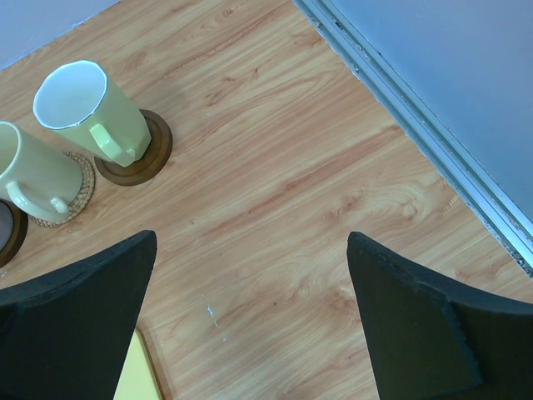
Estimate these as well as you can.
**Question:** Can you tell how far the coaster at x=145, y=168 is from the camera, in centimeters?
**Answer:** 41.2 centimeters.

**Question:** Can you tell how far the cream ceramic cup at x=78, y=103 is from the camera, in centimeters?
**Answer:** 35.6 centimeters.

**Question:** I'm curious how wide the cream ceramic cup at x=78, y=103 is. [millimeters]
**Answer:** 74 millimeters.

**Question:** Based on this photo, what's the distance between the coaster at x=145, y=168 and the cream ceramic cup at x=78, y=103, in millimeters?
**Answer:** 103 millimeters.

